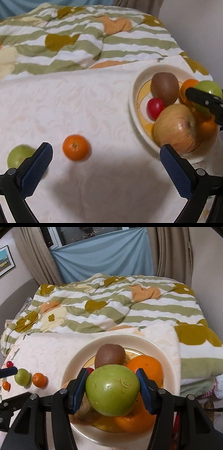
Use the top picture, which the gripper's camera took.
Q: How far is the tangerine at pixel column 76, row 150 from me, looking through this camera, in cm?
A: 15.5 cm.
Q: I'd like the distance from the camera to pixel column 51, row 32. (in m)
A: 0.608 m.
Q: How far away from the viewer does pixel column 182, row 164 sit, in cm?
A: 7.5 cm.
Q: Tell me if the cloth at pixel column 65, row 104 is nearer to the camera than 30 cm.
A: Yes.
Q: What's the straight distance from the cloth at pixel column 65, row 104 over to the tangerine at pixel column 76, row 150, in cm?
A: 9.0 cm.
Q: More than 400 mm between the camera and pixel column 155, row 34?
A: Yes.
